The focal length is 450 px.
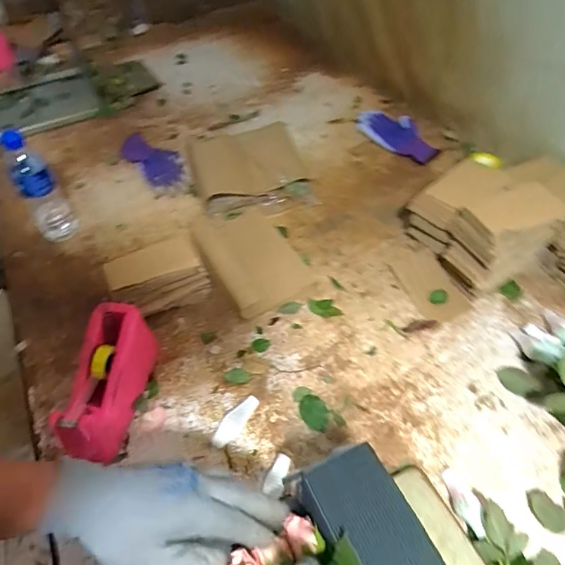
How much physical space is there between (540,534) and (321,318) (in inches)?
15.90

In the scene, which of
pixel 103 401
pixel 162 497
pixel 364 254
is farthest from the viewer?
pixel 364 254

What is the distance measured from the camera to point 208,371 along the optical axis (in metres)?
0.683

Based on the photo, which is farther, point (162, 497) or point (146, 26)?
point (146, 26)

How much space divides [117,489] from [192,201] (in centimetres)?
64.9

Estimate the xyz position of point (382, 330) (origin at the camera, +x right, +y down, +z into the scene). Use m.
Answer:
(0.163, 0.078, 0.728)

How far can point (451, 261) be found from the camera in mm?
751

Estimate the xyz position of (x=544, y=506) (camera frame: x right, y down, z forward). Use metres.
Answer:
(0.327, 0.280, 0.559)

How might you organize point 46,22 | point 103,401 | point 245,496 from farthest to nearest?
1. point 46,22
2. point 103,401
3. point 245,496

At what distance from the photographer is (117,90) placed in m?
1.095

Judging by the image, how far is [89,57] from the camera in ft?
3.834

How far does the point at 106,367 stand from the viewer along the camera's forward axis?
60.9 cm

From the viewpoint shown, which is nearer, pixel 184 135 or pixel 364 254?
pixel 364 254

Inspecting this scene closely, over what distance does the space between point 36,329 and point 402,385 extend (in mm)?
594

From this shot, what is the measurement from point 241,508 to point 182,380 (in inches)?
12.22

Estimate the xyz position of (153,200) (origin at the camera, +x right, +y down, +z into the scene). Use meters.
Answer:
(-0.264, -0.168, 0.915)

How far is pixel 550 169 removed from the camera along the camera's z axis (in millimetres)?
803

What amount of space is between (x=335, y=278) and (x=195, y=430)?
35.1cm

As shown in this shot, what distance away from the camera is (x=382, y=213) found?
2.962ft

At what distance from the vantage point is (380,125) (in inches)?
41.91

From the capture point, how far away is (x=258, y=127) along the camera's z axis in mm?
1097

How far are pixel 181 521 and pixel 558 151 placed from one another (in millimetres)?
854

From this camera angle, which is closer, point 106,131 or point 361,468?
point 361,468
